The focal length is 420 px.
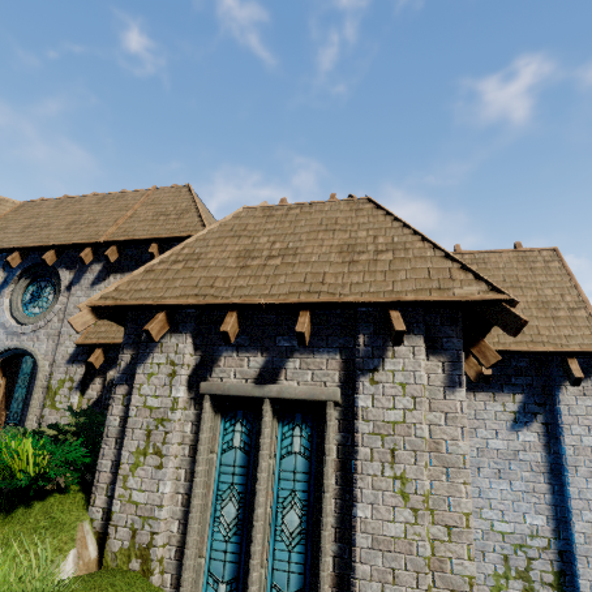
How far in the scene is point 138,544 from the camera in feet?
20.0

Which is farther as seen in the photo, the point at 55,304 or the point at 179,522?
the point at 55,304

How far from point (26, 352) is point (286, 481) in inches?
372

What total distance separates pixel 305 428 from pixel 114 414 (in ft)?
11.3

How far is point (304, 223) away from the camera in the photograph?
8917mm

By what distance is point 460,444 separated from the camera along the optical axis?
591 centimetres

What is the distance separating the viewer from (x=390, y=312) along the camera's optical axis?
6.29 meters

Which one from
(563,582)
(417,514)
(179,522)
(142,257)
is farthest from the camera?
(142,257)

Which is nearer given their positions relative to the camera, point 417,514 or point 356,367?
point 417,514

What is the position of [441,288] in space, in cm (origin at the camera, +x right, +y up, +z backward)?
(217, 9, -644)

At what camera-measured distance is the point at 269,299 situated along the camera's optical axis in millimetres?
6765

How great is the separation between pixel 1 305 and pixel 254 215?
8767 millimetres

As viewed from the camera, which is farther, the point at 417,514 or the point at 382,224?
the point at 382,224

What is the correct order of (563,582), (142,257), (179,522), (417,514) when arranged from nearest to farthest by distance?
(417,514) → (179,522) → (563,582) → (142,257)

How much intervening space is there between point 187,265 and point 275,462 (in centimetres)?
409

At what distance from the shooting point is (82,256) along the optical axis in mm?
11542

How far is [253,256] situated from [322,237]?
140 centimetres

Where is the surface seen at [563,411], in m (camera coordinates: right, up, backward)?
(5.14, -2.25, -8.25)

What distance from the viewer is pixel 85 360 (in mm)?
10932

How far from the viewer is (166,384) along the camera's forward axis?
693 cm

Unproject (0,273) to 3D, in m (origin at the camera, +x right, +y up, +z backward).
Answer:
(-9.35, 0.71, -12.71)

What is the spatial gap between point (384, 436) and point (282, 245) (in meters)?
4.05

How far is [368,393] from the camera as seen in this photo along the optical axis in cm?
621
